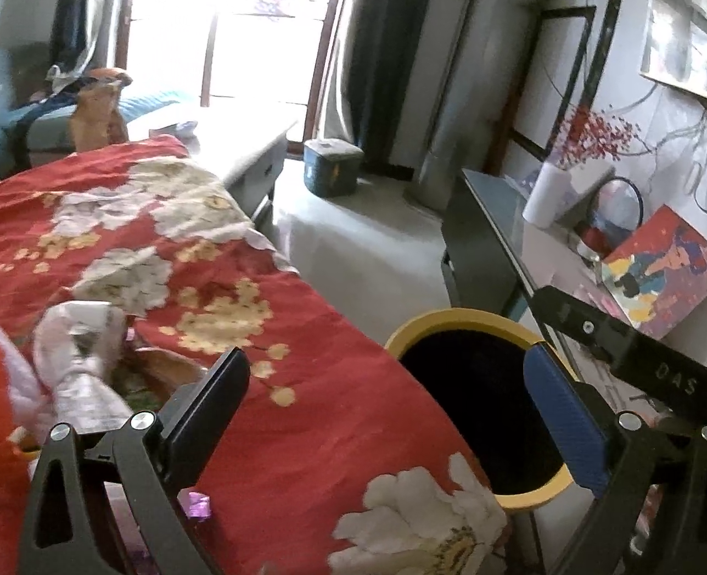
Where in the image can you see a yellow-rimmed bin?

[452, 324]

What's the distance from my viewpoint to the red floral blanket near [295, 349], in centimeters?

About 26 cm from the camera.

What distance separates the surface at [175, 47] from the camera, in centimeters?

The surface at [175, 47] sits about 171 cm away.

